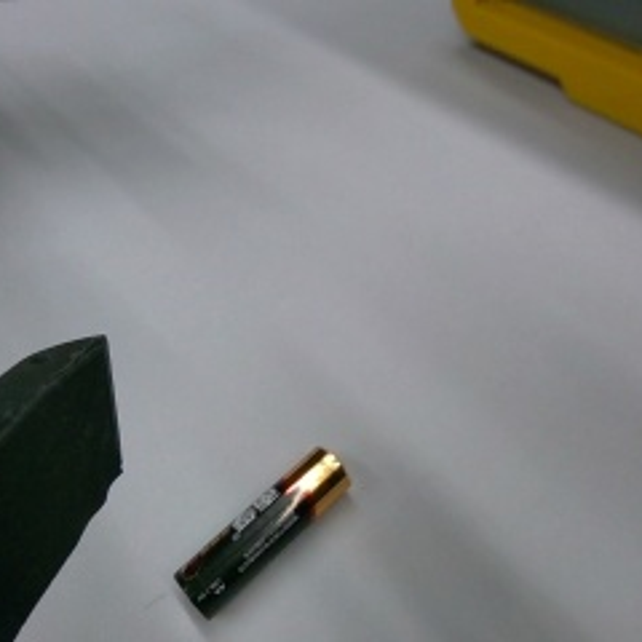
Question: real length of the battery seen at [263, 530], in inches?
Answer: 1.9 in

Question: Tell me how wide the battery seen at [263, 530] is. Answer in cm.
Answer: 1.1 cm

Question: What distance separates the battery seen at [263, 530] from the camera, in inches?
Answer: 5.6 in

